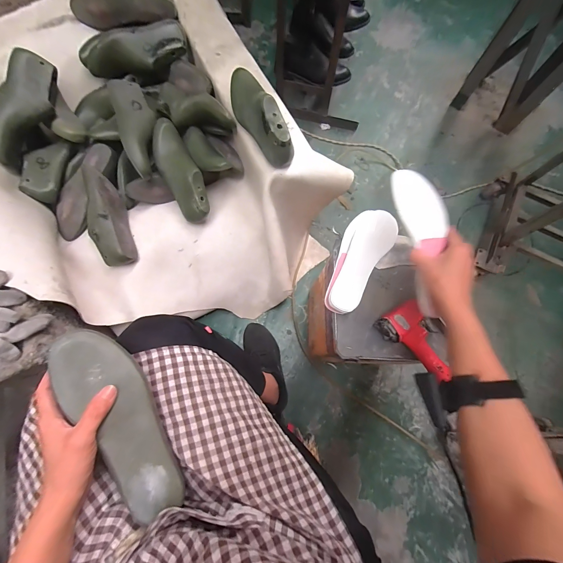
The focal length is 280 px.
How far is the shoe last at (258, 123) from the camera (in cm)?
62.6
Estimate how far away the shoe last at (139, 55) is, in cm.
75.7
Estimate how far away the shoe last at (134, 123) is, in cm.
69.1
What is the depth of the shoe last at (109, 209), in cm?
69.1
